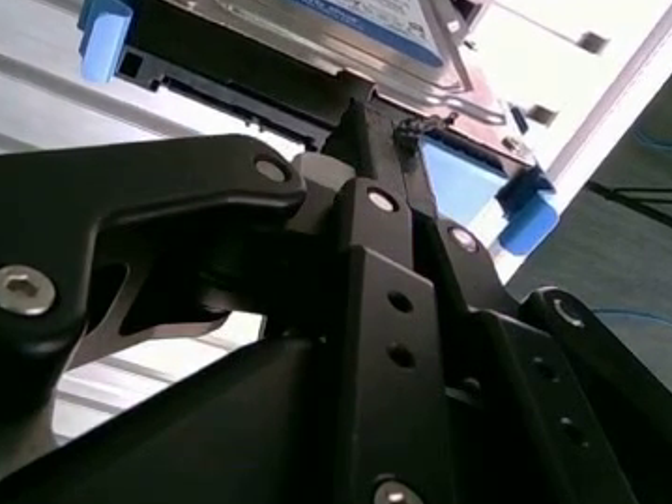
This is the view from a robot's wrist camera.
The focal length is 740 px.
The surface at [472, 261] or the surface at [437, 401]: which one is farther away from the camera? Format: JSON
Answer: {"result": "surface at [472, 261]"}
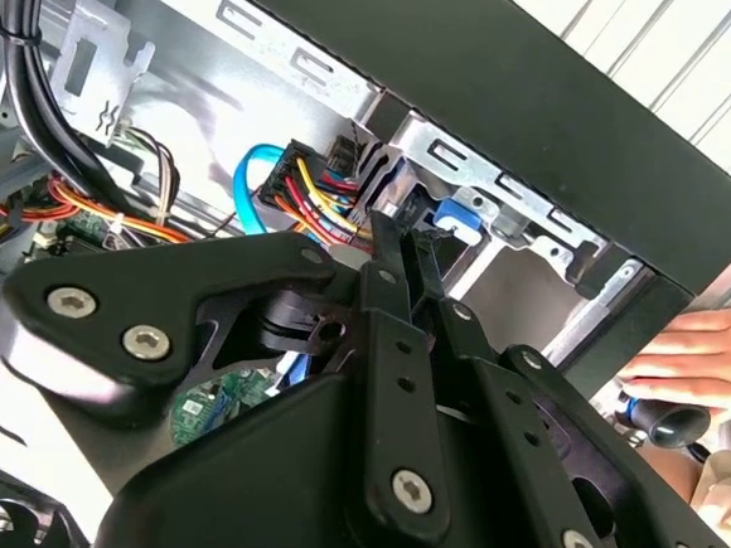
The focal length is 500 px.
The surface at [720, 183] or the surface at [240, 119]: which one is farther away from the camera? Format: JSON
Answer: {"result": "surface at [240, 119]"}
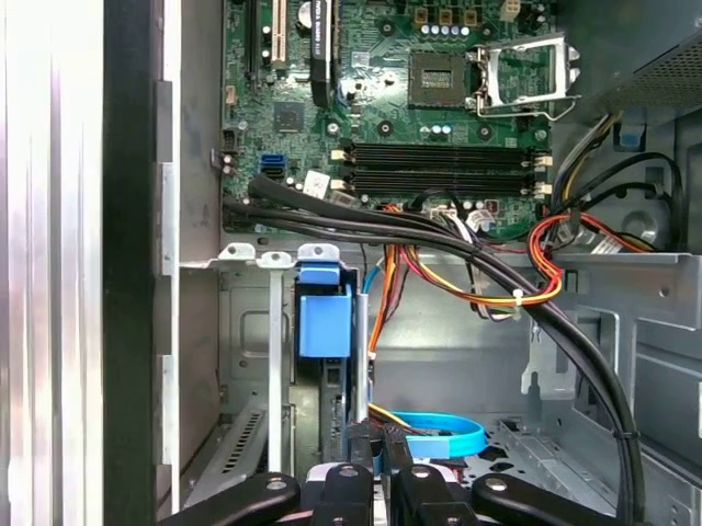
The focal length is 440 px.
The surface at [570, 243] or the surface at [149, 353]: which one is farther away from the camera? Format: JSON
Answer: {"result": "surface at [570, 243]"}
